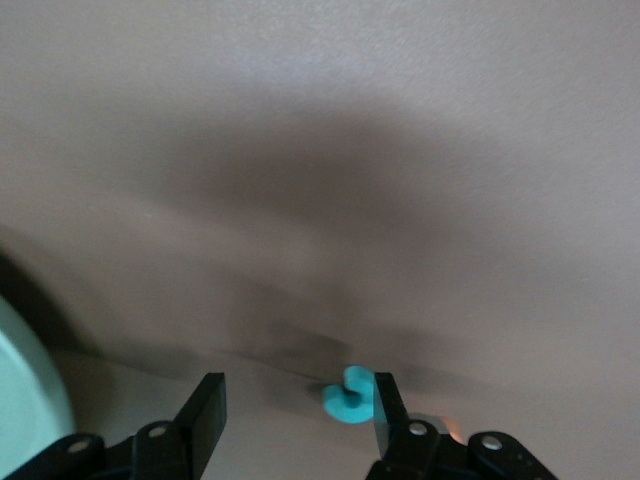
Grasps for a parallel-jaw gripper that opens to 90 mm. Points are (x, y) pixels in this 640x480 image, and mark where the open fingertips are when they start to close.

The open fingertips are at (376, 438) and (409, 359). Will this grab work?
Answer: No

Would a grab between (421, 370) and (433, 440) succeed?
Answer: No

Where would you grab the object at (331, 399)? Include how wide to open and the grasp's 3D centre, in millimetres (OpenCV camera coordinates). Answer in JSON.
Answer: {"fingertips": [[305, 397], [386, 397]], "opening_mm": 36, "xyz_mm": [10, 68, 171]}

